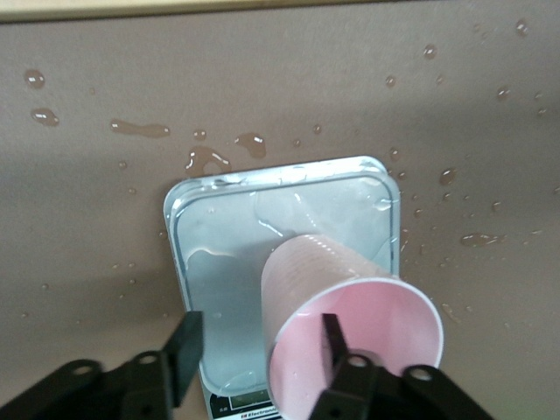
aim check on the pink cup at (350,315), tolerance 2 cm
no
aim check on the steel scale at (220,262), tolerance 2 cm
no
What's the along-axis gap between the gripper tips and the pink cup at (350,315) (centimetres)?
4.1 cm
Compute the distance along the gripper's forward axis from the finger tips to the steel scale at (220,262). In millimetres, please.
43 mm
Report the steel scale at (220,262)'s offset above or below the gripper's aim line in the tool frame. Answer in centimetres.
2.9 cm up
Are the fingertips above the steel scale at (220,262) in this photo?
no
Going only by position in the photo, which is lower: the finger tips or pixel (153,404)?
pixel (153,404)
